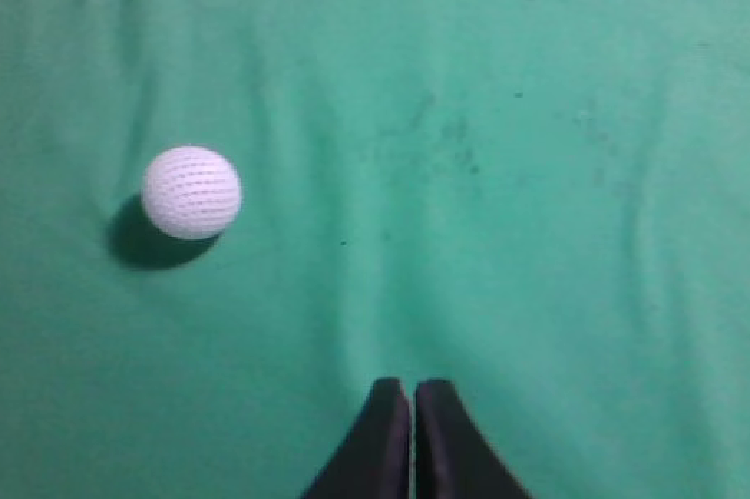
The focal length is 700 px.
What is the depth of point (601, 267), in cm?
31.7
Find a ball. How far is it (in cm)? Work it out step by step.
Position in the image: (194, 192)
Opposite edges: (142, 193), (241, 193)
Size in pixels = 241 − 142 = 99 px
Actual size ≈ 4.0 cm
Distance from the camera = focal length × actual size ÷ size in pixels = 700 × 4.0 ÷ 99 = 28.3 cm
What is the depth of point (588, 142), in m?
0.334
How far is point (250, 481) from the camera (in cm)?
29.0
